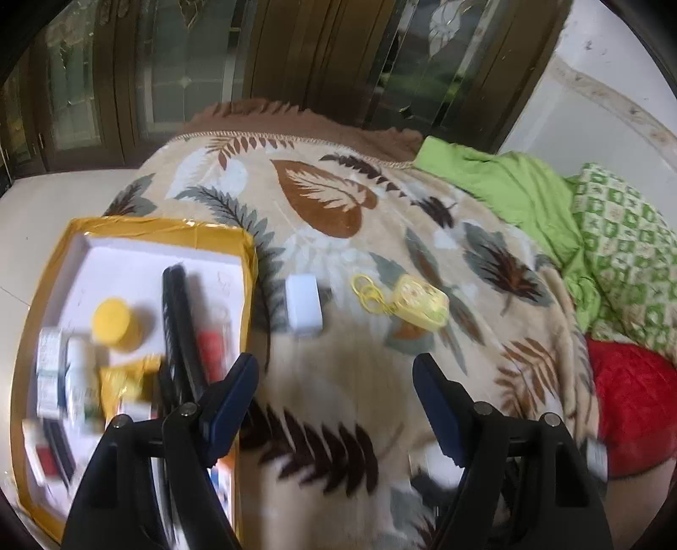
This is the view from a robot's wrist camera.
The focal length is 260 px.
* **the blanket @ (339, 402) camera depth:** 7.8 in
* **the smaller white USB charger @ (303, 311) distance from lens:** 8.1 in
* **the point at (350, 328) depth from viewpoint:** 9.3 in
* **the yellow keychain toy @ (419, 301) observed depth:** 10.1 in
